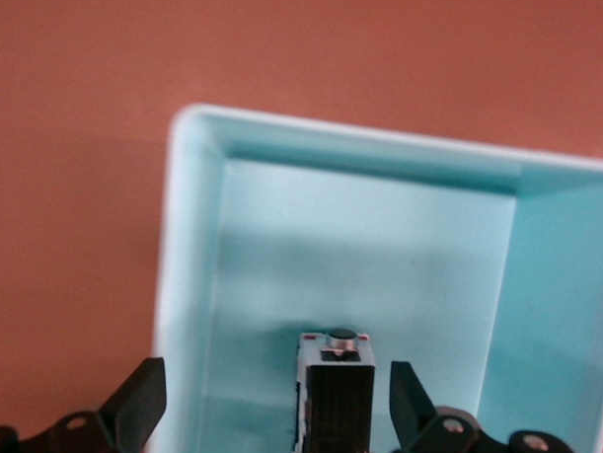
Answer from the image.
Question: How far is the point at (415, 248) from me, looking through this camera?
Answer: 28.7 cm

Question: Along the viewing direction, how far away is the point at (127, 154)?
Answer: 26.9 cm

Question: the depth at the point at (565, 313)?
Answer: 23.7 cm

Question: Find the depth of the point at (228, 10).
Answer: 26.4 cm

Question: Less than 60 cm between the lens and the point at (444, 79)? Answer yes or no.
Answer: yes

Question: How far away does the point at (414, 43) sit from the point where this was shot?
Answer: 27.5 cm

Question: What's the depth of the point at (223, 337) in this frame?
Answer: 28.5 cm

